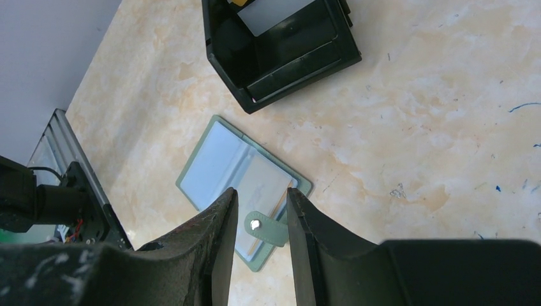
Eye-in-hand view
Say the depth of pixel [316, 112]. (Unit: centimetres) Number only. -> 26.8
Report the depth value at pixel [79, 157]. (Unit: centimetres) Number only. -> 52.5
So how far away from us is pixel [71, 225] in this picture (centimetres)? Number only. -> 44.6
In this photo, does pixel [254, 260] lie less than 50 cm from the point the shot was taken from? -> yes
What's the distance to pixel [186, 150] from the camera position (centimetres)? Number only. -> 36.2
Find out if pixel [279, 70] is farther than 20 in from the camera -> no
